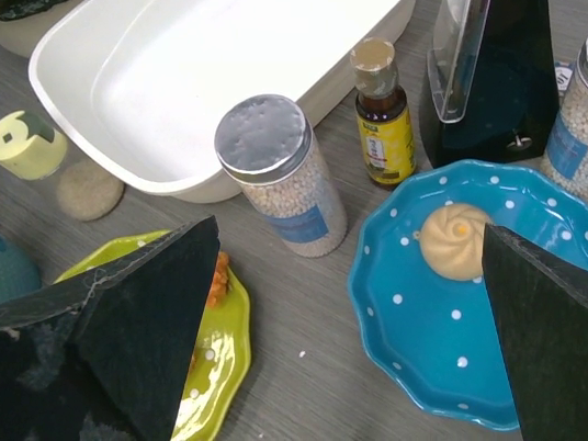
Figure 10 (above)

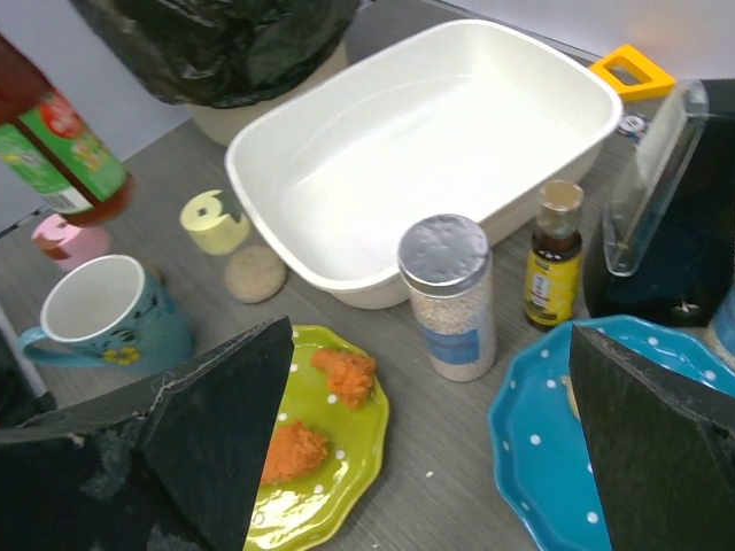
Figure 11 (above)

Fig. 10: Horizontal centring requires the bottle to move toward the left.
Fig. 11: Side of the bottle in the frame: left.
